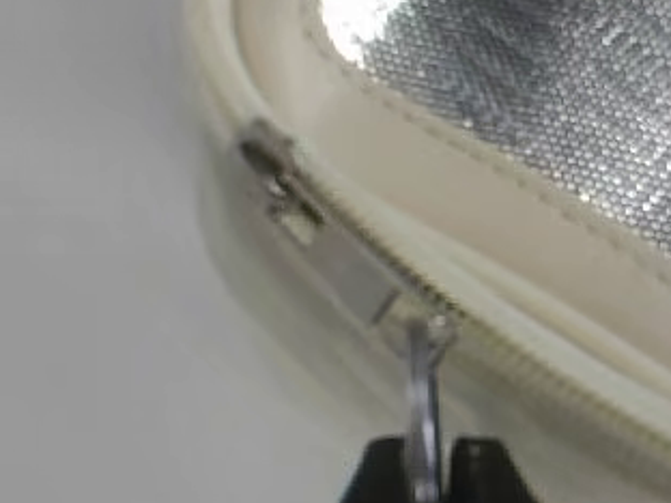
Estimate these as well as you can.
How far apart, point to point, are the spot at pixel (164, 329) and the spot at pixel (364, 495), in mm? Number only. 144
the depth at the spot at pixel (325, 392), in mm? Number only. 237
From the viewpoint of this shot, is the spot at pixel (46, 302) under 400 mm away? Yes or no? Yes
How much is the distance from the spot at pixel (325, 392) to the spot at pixel (46, 302), in mm? Number only. 65
Which of the spot at pixel (164, 329) and the spot at pixel (364, 495) is the camera farther from? spot at pixel (164, 329)
